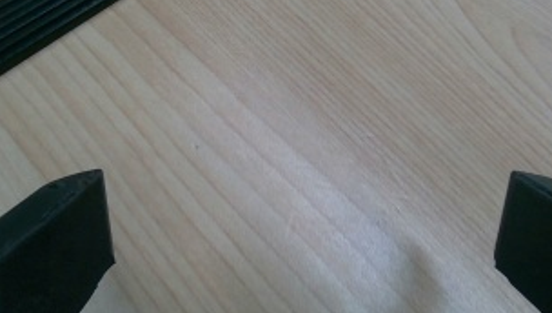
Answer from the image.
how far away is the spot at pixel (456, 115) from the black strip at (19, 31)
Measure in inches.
7.1in
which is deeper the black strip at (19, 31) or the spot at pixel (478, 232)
The black strip at (19, 31)
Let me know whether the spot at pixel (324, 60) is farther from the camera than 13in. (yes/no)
No
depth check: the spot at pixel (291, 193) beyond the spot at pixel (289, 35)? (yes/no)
No
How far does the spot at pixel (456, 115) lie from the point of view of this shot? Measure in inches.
5.8in
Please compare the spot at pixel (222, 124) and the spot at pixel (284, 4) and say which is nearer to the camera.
The spot at pixel (222, 124)
